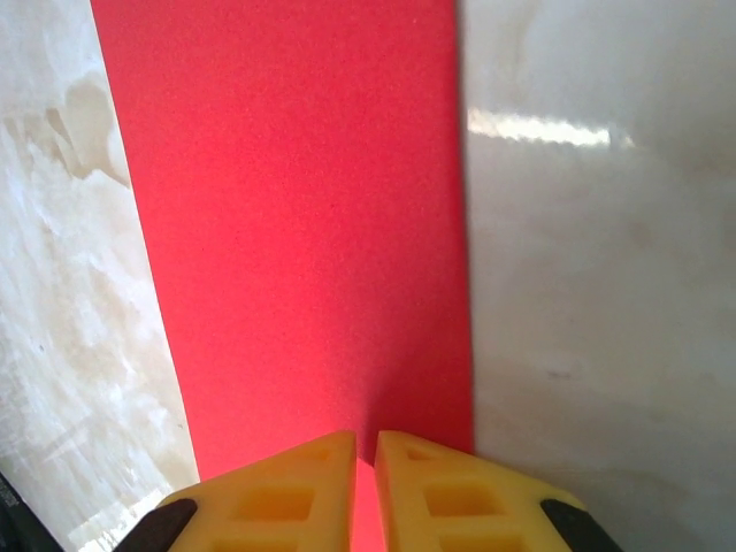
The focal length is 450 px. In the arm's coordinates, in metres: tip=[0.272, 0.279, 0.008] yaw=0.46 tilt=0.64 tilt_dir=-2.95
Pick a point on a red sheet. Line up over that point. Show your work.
Red sheet: pixel (290, 127)
Going straight down, the gripper lands at: (372, 450)
Gap right in the image ≈ -0.017 m
Gap up in the image ≈ 0.064 m
Image right, in the arm's axes = (cos(yaw), sin(yaw)) = (cos(0.46), sin(0.46)) = (0.896, 0.444)
Image up, in the arm's axes = (-sin(yaw), cos(yaw)) = (-0.444, 0.896)
Move = gap right · image right + gap up · image up = -0.017 · (0.896, 0.444) + 0.064 · (-0.444, 0.896) = (-0.044, 0.050) m
New position = tip + move = (0.272, 0.279) + (-0.044, 0.050) = (0.228, 0.329) m
Length of the move = √((-0.044)² + 0.050²) = 0.067 m
Lined up before moving (within 0.02 m)? 0.067 ≥ 0.02, so no
